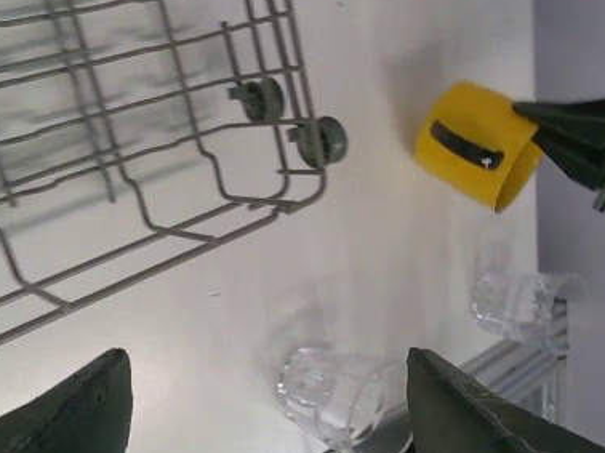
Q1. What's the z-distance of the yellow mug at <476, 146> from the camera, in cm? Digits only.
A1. 48.4

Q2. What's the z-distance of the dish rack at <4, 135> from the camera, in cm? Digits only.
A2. 34.4

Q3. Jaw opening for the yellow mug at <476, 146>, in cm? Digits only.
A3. 9.9

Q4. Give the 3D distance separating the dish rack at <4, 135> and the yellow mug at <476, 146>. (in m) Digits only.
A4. 0.338

